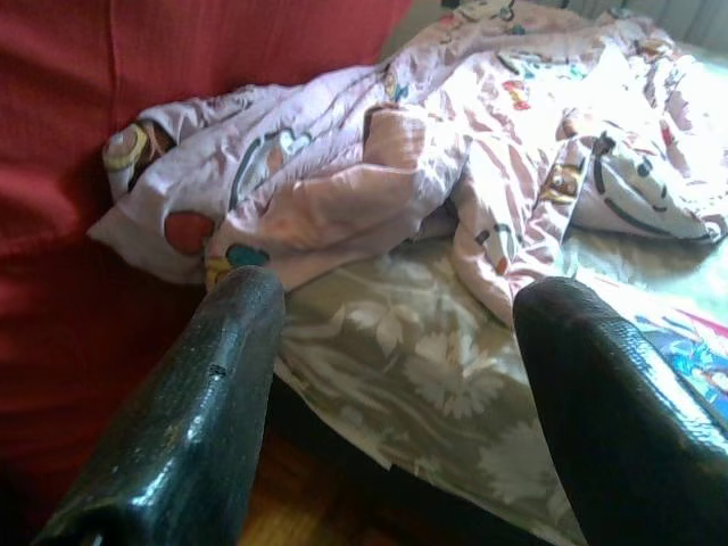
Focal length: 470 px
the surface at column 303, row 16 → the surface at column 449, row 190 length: 34 cm
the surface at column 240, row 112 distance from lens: 62 cm
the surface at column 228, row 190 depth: 56 cm
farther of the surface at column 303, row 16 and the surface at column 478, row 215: the surface at column 303, row 16
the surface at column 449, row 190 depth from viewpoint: 54 cm
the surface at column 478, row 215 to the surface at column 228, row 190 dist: 30 cm
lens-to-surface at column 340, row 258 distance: 54 cm
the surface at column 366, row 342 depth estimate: 53 cm
